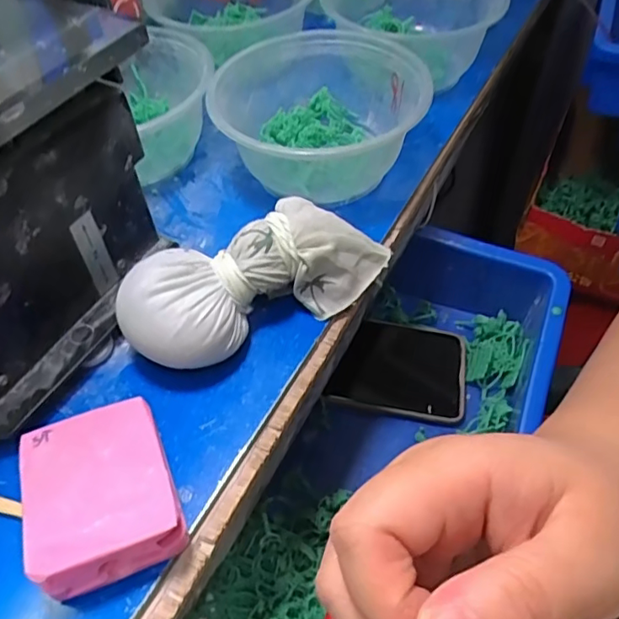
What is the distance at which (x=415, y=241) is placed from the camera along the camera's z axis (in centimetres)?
43.8

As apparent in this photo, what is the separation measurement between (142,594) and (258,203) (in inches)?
9.28

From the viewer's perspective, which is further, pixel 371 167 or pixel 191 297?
pixel 371 167

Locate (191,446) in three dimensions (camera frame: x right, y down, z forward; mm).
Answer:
(-56, 66, 267)

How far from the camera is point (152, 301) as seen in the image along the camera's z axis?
10.27 inches

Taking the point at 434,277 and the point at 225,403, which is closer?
the point at 225,403

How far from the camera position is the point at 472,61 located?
1.468 feet

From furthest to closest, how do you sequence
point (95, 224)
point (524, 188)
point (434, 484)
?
point (524, 188) → point (95, 224) → point (434, 484)

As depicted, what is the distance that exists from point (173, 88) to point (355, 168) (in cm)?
17.5

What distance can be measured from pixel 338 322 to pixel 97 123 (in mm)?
157

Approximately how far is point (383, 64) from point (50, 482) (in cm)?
32.0

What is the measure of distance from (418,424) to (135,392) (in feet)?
0.720

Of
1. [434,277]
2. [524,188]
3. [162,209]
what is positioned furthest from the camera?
[524,188]

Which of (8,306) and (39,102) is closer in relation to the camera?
(39,102)

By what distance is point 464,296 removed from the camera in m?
0.459

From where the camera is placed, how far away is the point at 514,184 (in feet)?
3.891

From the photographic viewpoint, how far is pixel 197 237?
1.160ft

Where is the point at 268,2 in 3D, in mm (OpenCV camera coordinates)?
(-38, -282, 514)

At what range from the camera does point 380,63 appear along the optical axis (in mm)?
379

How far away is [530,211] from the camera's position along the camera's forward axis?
2.096 feet

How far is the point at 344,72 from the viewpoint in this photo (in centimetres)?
39.1

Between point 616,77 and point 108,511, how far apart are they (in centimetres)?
57.1

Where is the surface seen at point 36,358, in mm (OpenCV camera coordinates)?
(-136, 24, 278)
